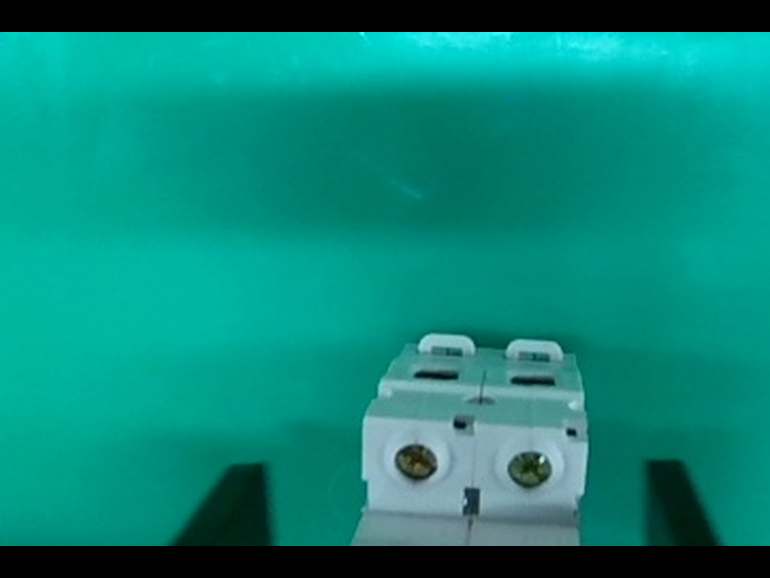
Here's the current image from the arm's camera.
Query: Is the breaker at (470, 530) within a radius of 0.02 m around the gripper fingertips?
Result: no
